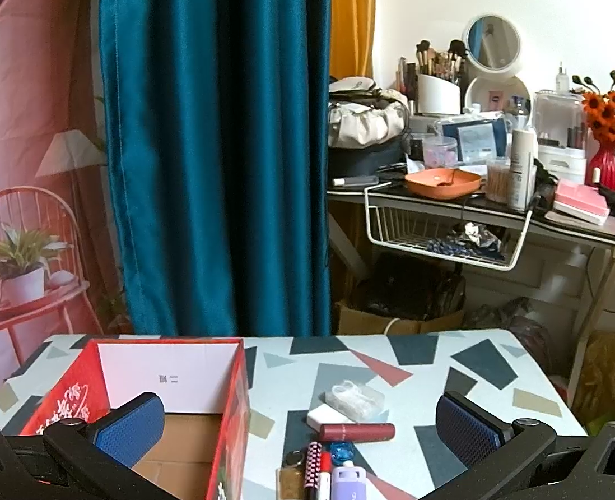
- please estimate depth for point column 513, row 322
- ~123.1 cm
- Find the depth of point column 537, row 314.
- ~122.3 cm
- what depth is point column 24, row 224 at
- ~99.8 cm
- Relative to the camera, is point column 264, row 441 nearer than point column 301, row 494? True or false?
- false
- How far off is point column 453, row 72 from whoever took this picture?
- ~106.2 cm
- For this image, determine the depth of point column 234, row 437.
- ~41.6 cm
